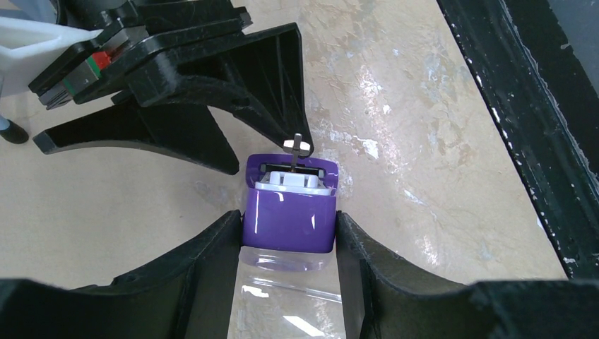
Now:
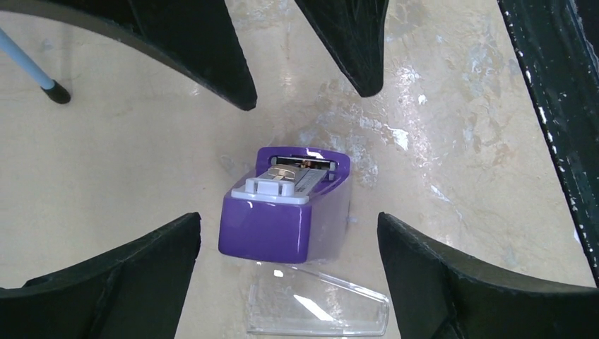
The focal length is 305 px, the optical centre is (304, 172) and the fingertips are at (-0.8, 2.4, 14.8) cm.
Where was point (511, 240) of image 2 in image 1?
[484, 234]
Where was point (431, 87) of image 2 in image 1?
[393, 97]
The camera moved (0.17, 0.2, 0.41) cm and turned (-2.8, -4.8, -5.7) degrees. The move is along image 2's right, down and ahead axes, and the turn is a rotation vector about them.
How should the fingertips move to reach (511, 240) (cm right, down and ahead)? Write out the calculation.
Same point in image 1: (484, 234)
Lens distortion: small
With the camera's turn undone = (484, 234) rotated by (2.8, 4.8, 5.7) degrees = (511, 241)
Disparity in y = 241 - 240 = 1 px, too small to triangulate
Estimated depth ≈ 30.1 cm
Right of the camera ≈ 20.8 cm
Down from the camera ≈ 6.9 cm
From the fingertips = (right, down, depth) - fingertips = (20.8, 6.9, 30.1) - (-0.8, 2.4, 14.8) = (21.6, 4.5, 15.3) cm
Would the fingertips close on that exact spot? no
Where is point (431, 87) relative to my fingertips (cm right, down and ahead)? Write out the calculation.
Same point in image 1: (393, 97)
Lens distortion: small
With the camera's turn undone = (393, 97) rotated by (2.8, 4.8, 5.7) degrees = (431, 89)
Disparity in y = 89 - 87 = 2 px, too small to triangulate
Estimated depth ≈ 32.4 cm
Right of the camera = (x - centre x) × depth / focal length = (431 - 304) × 32.4 / 305 = 13.5 cm
Down from the camera = (y - centre y) × depth / focal length = (87 - 172) × 32.4 / 305 = -9.0 cm
From the fingertips = (right, down, depth) - fingertips = (13.5, -9.0, 32.4) - (-0.8, 2.4, 14.8) = (14.3, -11.4, 17.6) cm
Would the fingertips close on that exact spot? no
